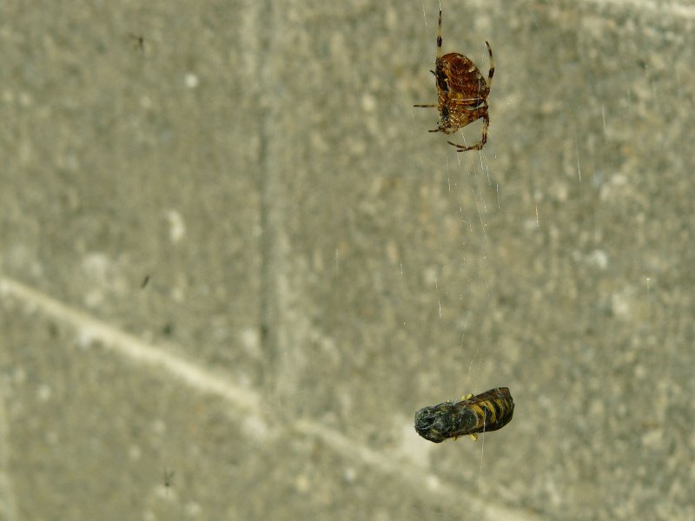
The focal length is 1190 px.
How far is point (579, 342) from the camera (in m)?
0.176
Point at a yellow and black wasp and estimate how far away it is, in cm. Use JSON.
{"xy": [466, 416], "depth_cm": 16.9}
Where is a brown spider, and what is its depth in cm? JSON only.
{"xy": [460, 93], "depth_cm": 18.3}
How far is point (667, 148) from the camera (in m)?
0.167
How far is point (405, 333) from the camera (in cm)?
19.3
